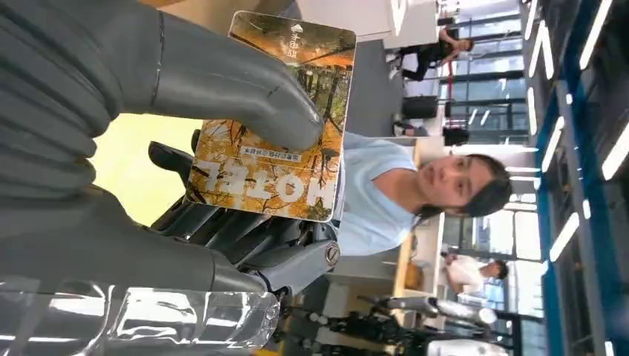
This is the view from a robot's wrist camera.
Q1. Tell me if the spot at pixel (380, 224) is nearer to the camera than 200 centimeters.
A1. Yes.

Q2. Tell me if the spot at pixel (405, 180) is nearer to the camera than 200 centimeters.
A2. Yes.

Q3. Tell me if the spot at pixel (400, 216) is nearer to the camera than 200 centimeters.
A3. Yes.

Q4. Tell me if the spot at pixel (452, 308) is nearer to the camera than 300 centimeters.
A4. Yes.

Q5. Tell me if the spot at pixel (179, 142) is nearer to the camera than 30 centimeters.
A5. No.

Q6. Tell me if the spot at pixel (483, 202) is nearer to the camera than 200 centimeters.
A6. Yes.

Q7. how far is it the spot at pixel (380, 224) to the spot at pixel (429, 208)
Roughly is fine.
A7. Approx. 15 centimeters.

